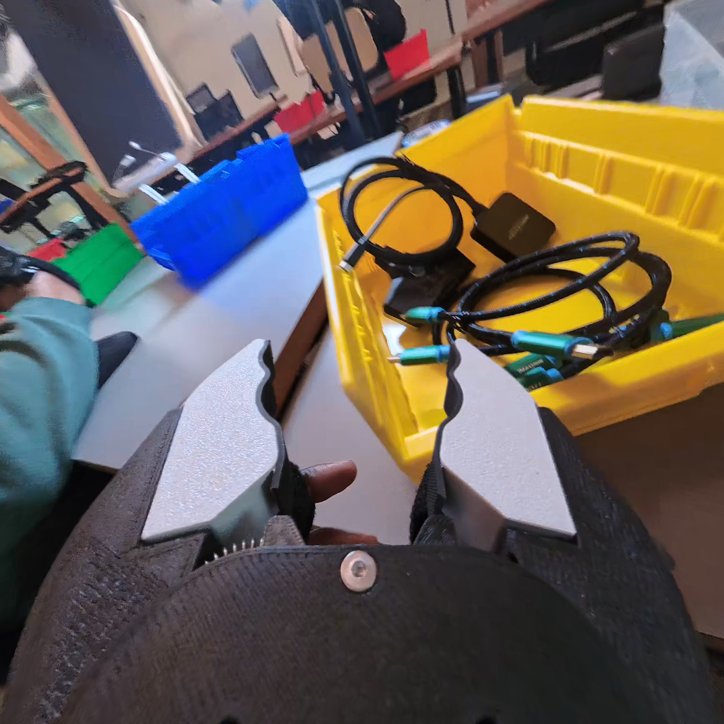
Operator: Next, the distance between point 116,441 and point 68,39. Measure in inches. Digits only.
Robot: 33.0
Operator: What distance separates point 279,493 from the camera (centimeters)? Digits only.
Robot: 7.1
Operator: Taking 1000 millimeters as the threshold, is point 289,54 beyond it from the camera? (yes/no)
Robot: Yes.
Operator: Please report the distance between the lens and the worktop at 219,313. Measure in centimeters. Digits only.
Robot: 40.5
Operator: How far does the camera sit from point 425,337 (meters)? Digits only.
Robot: 0.266
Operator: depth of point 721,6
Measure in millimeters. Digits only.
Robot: 263
